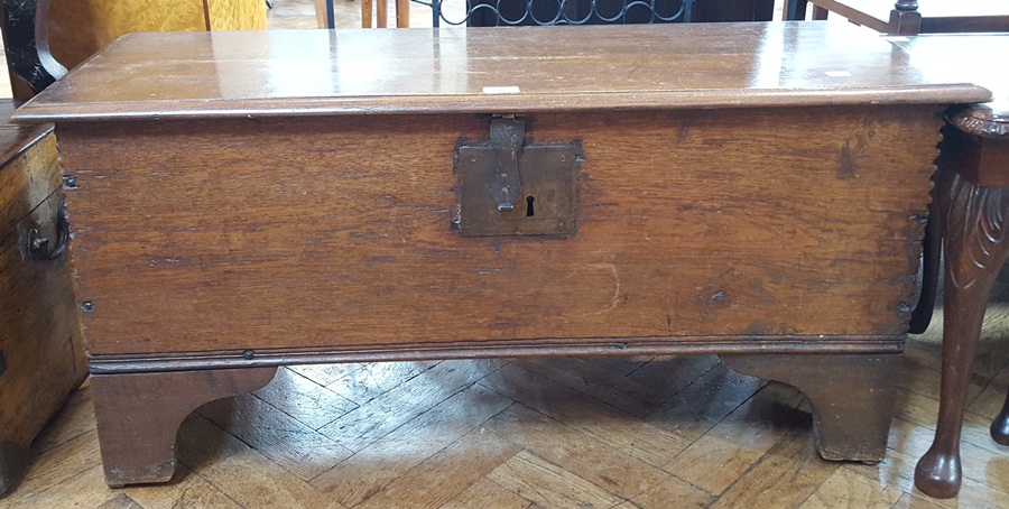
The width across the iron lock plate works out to 0.14 metres.
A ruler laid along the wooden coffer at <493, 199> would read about 1.04 metres.
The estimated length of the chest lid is 1.18 metres.
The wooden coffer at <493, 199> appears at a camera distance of 1.81 metres.
